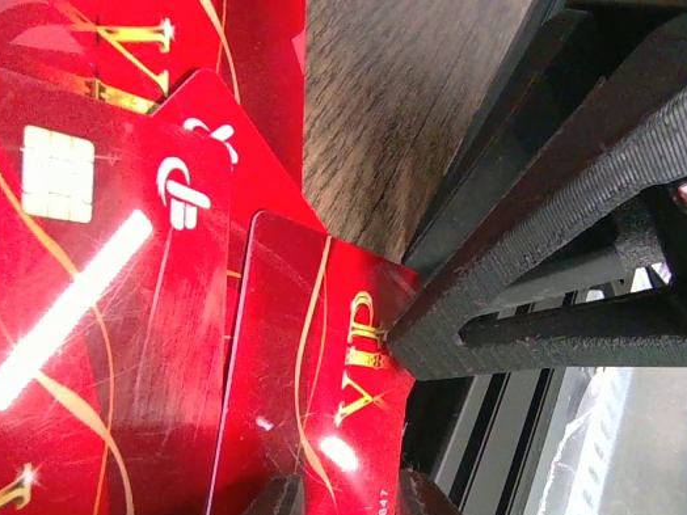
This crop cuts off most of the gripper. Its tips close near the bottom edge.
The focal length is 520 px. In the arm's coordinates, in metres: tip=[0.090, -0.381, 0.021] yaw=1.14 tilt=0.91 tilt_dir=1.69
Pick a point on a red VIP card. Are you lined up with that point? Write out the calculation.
Red VIP card: pixel (317, 392)
Where the gripper would land if lowered straight down: (308, 492)
Gap right in the image: about 0.002 m
Gap up in the image: about 0.020 m
Image right, in the arm's axes = (cos(yaw), sin(yaw)) = (cos(1.14), sin(1.14)) = (0.418, 0.909)
Image up, in the arm's axes = (-sin(yaw), cos(yaw)) = (-0.909, 0.418)
Move = gap right * image right + gap up * image up = 0.002 * (0.418, 0.909) + 0.020 * (-0.909, 0.418) = (-0.017, 0.010) m
Goal = tip + move = (0.090, -0.381) + (-0.017, 0.010) = (0.073, -0.371) m
Length of the move = sqrt((-0.017)^2 + 0.010^2) = 0.01972 m
Lined up (within 0.02 m)? 0.01972 < 0.02, so yes
